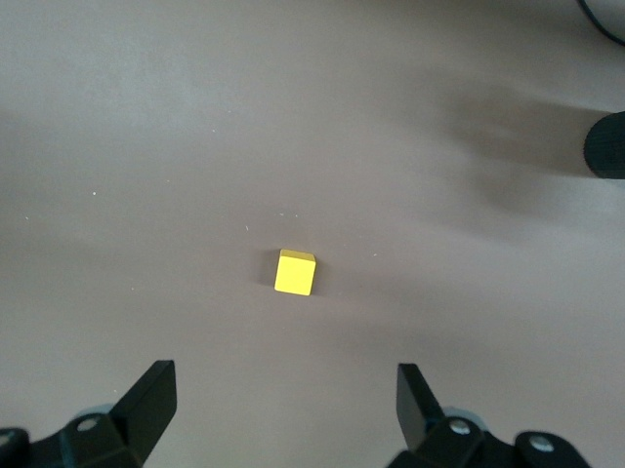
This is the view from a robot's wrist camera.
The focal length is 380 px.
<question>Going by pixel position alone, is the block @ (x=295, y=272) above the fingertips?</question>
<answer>yes</answer>
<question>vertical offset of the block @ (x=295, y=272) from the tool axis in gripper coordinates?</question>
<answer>down 3.2 centimeters</answer>
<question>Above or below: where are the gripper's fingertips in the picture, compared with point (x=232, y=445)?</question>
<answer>above</answer>
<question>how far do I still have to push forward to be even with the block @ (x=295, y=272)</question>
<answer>35.4 centimeters</answer>
